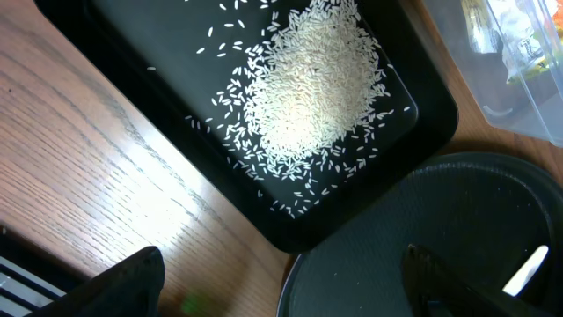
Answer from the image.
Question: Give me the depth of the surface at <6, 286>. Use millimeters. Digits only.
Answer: 239

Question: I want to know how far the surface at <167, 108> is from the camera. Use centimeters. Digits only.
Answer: 23.4

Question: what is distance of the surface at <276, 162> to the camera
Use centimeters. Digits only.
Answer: 26.3

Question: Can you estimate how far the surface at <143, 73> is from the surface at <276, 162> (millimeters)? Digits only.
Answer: 131

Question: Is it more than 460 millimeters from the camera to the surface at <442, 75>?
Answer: no

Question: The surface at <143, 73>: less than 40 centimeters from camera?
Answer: yes

